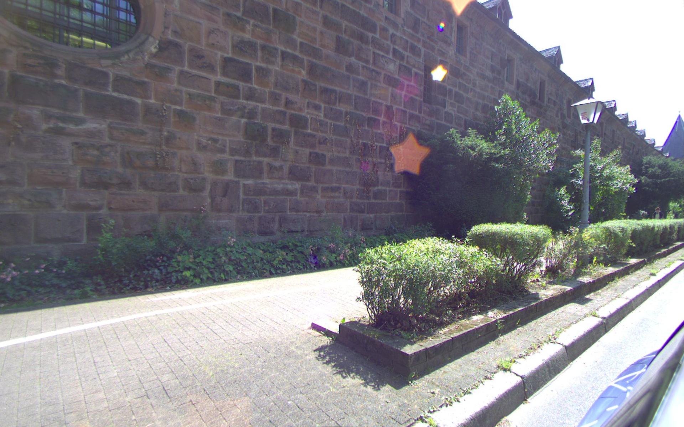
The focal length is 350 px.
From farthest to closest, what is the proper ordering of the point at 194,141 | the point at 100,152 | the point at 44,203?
the point at 194,141 > the point at 100,152 > the point at 44,203

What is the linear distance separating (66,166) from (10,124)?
85 cm

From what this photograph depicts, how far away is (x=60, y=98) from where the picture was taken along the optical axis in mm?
5529

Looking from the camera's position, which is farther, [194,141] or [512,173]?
[512,173]

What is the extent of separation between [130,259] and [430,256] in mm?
6610

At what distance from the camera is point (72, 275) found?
5418 mm

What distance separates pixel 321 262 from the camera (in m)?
7.13

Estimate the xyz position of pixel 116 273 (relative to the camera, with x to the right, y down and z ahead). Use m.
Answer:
(-3.21, 0.90, 5.14)

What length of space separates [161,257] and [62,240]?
5.03 ft

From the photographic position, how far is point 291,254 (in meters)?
6.84

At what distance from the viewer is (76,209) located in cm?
571

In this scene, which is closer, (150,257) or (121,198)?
(150,257)

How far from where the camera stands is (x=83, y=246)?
5.78 metres

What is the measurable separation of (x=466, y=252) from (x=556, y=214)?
15.6 meters

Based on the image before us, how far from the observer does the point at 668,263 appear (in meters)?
8.95

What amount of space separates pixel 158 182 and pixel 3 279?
2.55 meters

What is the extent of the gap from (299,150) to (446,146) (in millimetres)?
4788

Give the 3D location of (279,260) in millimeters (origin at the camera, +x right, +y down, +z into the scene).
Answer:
(-1093, 922, 6668)

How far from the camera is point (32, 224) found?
17.6 feet

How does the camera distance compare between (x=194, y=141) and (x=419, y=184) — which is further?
(x=419, y=184)

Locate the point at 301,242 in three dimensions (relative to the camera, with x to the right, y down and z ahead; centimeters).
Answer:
(-77, 69, 767)

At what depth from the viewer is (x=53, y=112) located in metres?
5.48

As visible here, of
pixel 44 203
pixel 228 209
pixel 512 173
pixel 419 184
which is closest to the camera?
pixel 44 203
